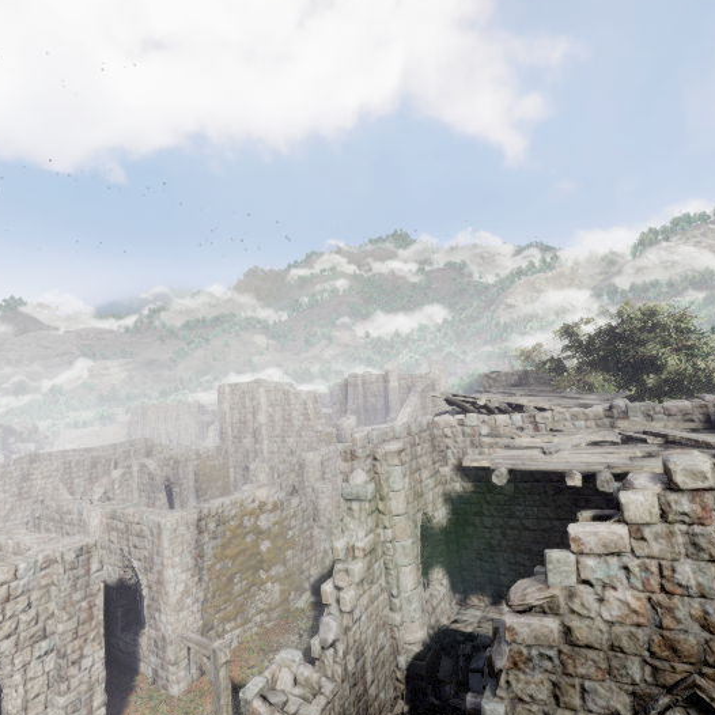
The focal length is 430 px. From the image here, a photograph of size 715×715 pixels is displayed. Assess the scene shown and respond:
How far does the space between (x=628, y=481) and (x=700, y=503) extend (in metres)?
0.81

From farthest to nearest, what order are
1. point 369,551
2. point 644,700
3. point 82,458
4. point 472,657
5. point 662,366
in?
point 82,458, point 662,366, point 472,657, point 369,551, point 644,700

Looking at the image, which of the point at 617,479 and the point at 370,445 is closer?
the point at 370,445

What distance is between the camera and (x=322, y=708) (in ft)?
28.1

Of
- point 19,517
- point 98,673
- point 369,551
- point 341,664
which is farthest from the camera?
point 19,517

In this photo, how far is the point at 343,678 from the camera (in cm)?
981

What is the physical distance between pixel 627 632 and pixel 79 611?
48.1ft

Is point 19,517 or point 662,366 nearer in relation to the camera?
point 662,366

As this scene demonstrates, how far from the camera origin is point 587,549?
20.4ft

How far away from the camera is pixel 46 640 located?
506 inches

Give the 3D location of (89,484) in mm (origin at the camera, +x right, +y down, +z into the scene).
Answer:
(-22100, 10535, 35929)

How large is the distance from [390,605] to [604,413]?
367 inches

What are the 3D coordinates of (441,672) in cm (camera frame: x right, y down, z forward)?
(221, 836, 1189)

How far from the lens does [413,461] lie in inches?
589

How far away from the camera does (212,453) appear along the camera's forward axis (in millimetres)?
41992

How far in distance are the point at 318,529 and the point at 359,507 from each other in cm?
1372

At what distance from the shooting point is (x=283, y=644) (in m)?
18.4

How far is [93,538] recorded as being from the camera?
1400cm

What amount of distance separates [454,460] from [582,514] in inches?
417

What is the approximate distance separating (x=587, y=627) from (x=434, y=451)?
10.6 meters

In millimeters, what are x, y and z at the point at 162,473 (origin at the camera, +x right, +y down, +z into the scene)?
(-16679, 10010, 37355)

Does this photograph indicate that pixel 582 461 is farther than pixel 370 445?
No

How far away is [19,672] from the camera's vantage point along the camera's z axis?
1220 cm
